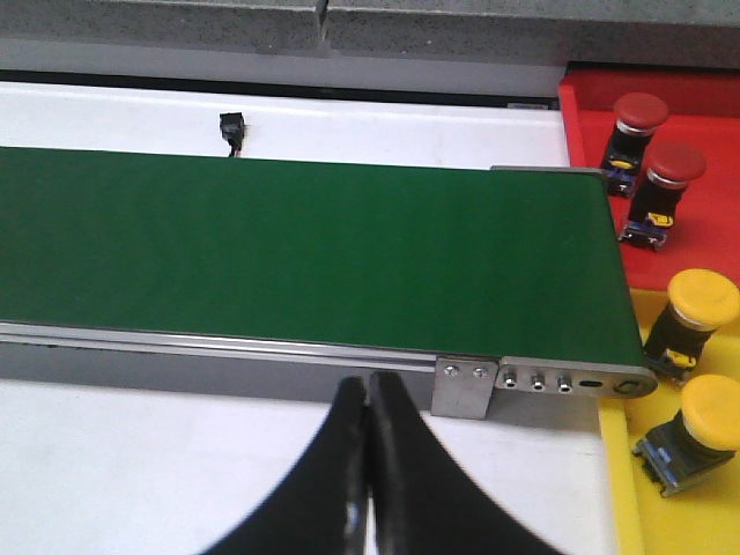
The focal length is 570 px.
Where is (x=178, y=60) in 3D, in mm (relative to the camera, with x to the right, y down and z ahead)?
(-186, -201, 568)

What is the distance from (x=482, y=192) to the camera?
38.2cm

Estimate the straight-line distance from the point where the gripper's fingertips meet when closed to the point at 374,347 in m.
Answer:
0.195

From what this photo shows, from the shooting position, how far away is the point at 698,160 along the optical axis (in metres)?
0.381

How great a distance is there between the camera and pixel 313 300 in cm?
33.0

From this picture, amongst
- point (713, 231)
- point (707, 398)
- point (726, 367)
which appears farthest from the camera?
point (713, 231)

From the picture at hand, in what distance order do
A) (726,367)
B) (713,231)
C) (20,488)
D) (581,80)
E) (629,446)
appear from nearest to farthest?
(629,446) → (20,488) → (726,367) → (713,231) → (581,80)

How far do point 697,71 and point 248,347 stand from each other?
45.2 cm

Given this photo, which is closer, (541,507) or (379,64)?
(541,507)

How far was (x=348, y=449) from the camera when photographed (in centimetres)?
8.4

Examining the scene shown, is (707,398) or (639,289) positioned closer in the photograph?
(707,398)

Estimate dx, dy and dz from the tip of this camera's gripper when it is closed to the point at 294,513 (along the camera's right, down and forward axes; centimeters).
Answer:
(-1.2, -0.2, -4.8)

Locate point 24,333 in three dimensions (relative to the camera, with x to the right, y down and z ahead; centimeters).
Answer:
(-19.5, 4.0, 32.8)

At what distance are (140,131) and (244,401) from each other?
1.015 ft

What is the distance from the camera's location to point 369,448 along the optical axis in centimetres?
8.8

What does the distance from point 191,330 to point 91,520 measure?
122 mm

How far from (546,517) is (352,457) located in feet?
0.913

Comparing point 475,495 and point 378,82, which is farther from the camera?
point 378,82

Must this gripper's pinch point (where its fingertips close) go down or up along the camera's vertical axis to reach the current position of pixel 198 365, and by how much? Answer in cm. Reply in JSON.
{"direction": "down", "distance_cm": 2.9}

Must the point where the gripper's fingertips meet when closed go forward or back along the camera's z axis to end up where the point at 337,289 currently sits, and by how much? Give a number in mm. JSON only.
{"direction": "forward", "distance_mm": 218}

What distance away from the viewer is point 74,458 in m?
0.347

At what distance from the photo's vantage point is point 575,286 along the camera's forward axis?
0.331 metres

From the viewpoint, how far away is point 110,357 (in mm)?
343

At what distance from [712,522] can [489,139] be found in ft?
1.116

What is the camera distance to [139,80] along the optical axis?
23.33 inches

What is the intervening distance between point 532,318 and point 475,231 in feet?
0.230

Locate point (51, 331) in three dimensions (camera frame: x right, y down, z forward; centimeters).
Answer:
(-17.9, 3.8, 32.6)
